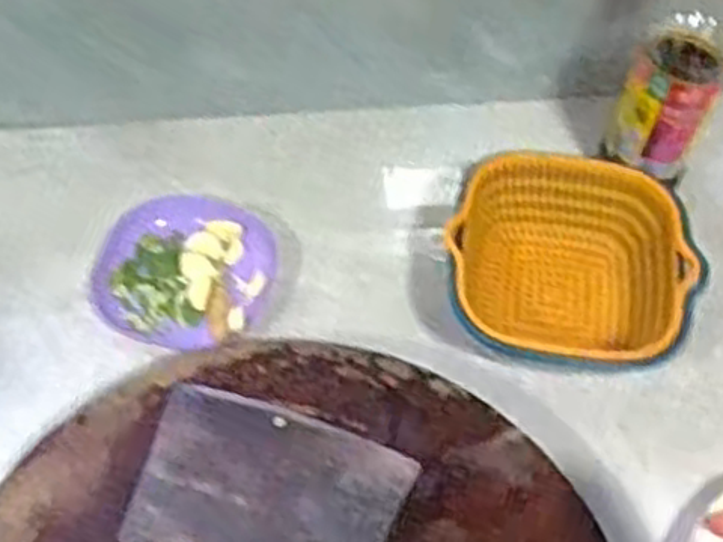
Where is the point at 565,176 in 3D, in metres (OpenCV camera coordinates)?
(0.159, -0.073, 0.785)

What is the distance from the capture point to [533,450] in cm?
67.5

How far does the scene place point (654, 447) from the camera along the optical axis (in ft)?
2.414

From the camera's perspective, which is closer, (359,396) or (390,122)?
(359,396)

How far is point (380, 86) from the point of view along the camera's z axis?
2.914ft

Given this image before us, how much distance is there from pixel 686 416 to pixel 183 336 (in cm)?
38.3

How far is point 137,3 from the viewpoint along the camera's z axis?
79.7 centimetres

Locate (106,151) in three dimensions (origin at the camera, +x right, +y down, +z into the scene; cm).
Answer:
(-21.6, -10.1, 86.7)

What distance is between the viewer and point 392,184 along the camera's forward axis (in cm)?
85.7

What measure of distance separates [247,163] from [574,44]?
29.6cm

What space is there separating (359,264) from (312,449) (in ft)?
0.643

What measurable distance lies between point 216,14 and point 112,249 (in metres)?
0.203

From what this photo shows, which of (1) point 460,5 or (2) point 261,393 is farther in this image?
(1) point 460,5

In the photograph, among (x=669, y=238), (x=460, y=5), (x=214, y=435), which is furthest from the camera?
(x=460, y=5)

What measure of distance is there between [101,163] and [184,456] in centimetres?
29.9

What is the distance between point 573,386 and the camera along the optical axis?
75.9 cm

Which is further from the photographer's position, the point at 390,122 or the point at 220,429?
the point at 390,122

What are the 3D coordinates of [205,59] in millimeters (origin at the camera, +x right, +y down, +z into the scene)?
(-131, -178, 857)

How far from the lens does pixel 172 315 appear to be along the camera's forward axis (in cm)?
77.9

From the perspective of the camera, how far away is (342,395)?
69.3cm

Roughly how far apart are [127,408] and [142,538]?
0.092 meters

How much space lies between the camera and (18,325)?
78.5 centimetres

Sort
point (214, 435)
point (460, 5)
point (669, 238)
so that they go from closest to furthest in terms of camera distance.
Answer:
point (214, 435), point (669, 238), point (460, 5)
